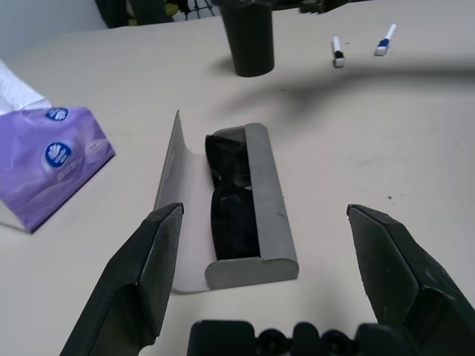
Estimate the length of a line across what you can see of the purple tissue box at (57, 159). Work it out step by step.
Actual size ≈ 9.9 cm
Endpoints: (57, 107), (57, 208)
Apparent size = 208 − 107 = 101 px
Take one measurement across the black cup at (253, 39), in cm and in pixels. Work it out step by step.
Actual size ≈ 6.1 cm
Endpoints: (228, 41), (272, 39)
Apparent size = √((272 − 228)² + (41 − 39)²) = 44 px
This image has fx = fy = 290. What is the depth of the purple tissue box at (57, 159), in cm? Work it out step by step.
Depth = focal length × actual size / apparent size = 290 × 9.9 / 101 = 28.4 cm
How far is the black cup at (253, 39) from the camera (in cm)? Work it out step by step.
Depth = focal length × actual size / apparent size = 290 × 6.1 / 44 = 40.2 cm
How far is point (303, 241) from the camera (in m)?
0.201
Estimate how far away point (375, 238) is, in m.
0.096
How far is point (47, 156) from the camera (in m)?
0.264
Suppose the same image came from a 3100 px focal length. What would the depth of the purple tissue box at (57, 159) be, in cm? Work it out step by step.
Depth = focal length × actual size / apparent size = 3100 × 9.9 / 101 = 303.9 cm
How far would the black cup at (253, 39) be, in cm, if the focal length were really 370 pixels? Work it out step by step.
Depth = focal length × actual size / apparent size = 370 × 6.1 / 44 = 51.3 cm
